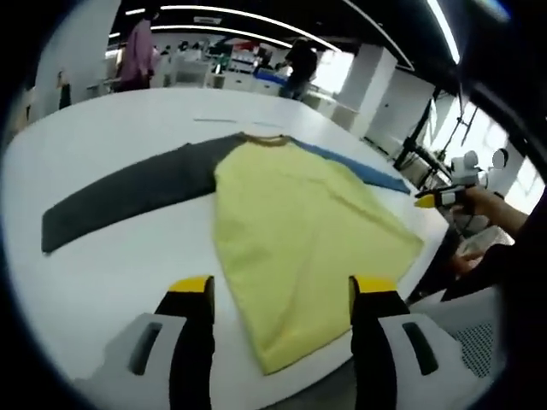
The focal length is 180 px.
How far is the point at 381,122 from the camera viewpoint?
4185 millimetres

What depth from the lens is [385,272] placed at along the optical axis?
0.218 metres

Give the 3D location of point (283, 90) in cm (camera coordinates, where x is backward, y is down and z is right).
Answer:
(-220.2, -154.6, 3.0)

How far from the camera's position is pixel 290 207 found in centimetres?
25.7

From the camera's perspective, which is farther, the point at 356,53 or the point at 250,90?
the point at 356,53

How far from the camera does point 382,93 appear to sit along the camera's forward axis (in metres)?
3.510

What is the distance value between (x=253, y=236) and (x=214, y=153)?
7.55 inches

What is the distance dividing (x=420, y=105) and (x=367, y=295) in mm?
5287

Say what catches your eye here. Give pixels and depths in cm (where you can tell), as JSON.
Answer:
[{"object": "collar", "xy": [265, 139], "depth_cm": 41.0}, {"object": "white table", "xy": [102, 282]}, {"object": "blue sleeve", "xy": [367, 175], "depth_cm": 45.6}]

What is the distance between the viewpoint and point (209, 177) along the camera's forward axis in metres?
0.259

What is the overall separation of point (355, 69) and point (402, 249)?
4918mm

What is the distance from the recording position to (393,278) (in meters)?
0.213

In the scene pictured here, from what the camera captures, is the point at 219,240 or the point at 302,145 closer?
the point at 219,240

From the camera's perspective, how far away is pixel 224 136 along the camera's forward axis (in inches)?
15.08

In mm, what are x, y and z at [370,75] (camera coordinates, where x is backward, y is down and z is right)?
(-3140, -2955, 2108)

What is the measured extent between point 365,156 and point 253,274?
0.599 metres

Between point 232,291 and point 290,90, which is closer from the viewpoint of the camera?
point 232,291

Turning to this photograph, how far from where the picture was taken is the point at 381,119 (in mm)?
4153
